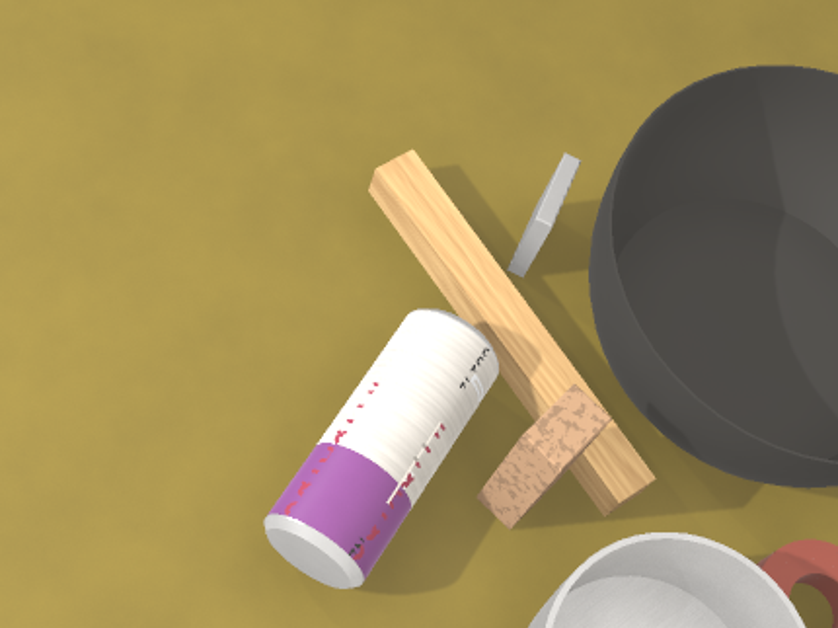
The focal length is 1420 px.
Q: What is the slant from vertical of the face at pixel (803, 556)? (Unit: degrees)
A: About 90 degrees
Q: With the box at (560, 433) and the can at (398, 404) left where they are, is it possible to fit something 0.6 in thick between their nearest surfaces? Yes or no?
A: Yes
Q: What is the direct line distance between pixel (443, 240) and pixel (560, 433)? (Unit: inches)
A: About 5.8 in
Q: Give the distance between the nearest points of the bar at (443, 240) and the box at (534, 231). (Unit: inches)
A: About 0.5 in
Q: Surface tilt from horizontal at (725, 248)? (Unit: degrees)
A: About 0 degrees
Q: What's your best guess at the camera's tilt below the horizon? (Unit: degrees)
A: About 62 degrees
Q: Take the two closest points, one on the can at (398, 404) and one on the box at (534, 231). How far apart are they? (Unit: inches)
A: About 2.5 in
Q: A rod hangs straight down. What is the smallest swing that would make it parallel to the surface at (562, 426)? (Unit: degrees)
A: About 90 degrees
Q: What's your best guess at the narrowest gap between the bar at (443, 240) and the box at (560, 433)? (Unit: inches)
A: About 0.4 in
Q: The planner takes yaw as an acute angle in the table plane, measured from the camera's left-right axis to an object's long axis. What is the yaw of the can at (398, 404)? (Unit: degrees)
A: About 59 degrees
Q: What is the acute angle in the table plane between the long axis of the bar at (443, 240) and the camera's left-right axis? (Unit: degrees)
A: About 55 degrees
